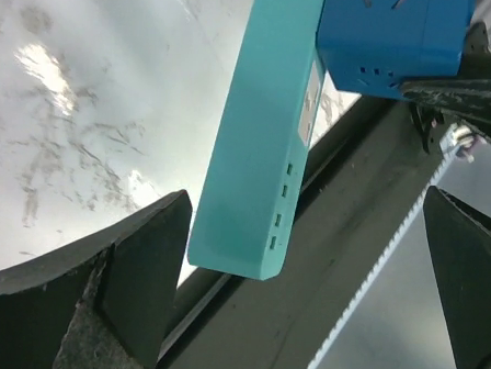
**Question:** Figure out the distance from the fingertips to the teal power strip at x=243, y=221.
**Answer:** 31 millimetres away.

